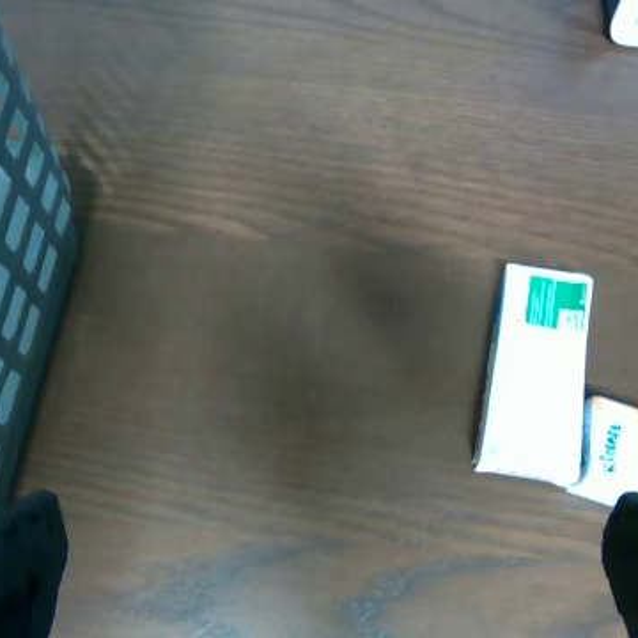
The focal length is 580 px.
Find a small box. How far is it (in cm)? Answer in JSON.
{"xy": [529, 449], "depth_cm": 30.0}
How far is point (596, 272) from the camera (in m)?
0.371
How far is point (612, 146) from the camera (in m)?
0.411
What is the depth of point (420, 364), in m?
0.345
